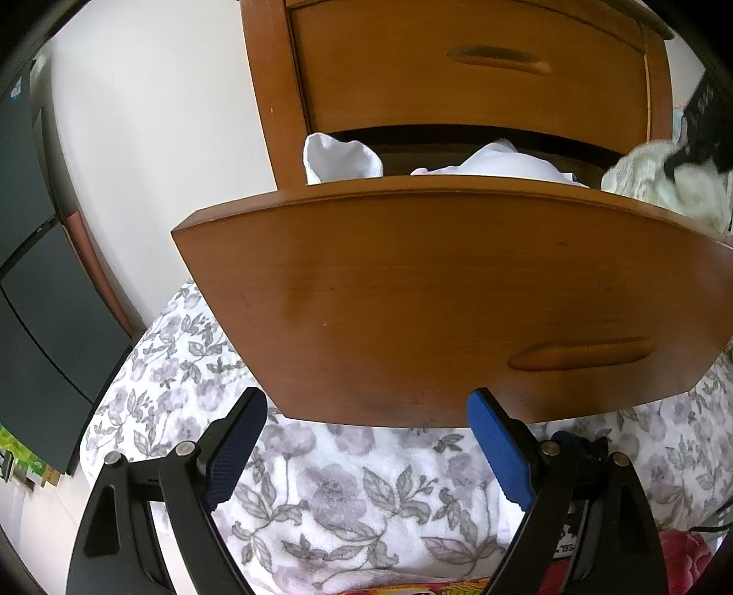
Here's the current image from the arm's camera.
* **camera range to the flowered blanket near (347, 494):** 24 cm.
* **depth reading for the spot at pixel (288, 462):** 27 cm.
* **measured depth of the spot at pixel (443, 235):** 8 cm.
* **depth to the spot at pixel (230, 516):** 22 cm.
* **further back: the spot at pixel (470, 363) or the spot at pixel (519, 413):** The spot at pixel (519, 413).
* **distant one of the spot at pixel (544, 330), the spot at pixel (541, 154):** The spot at pixel (541, 154).
